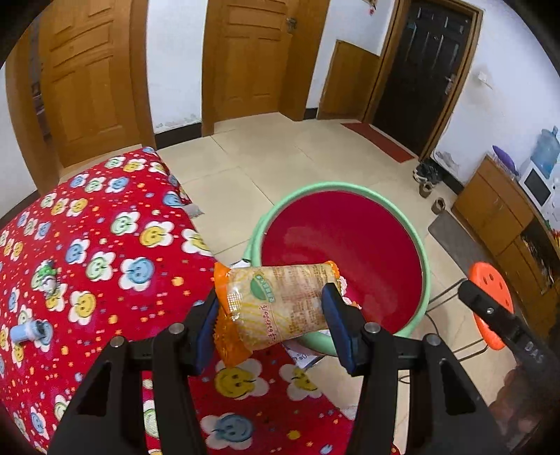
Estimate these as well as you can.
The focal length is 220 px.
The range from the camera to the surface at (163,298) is sixteen centimetres.
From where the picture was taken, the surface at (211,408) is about eleven centimetres away.
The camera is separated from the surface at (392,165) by one hundred sixty-one centimetres.
